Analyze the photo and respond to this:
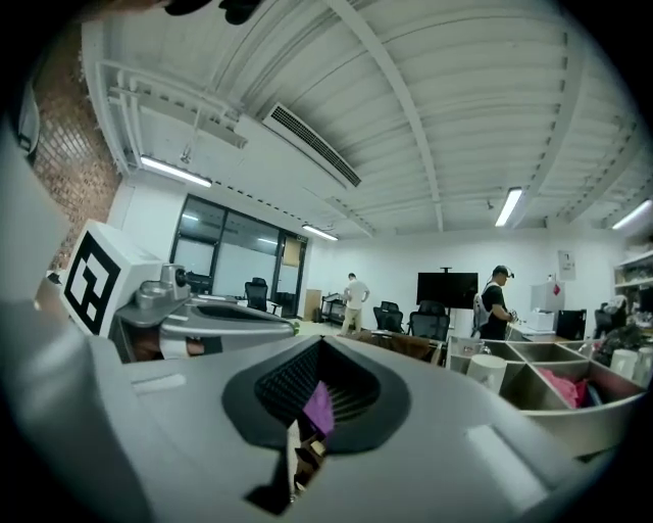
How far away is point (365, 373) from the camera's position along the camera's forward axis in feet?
0.23

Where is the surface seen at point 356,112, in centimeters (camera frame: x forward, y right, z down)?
(140.3, 33.4, -146.0)

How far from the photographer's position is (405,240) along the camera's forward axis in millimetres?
3686

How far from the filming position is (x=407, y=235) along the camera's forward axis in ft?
12.16

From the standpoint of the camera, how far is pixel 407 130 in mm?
1480

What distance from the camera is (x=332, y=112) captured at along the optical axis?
1439 mm

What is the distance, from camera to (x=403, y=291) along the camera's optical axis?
10.862ft

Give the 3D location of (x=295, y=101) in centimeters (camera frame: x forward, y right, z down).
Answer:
(132.7, -35.2, -157.2)

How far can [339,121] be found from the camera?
5.032 feet

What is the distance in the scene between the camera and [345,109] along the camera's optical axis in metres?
1.38

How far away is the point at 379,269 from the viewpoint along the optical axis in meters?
3.82
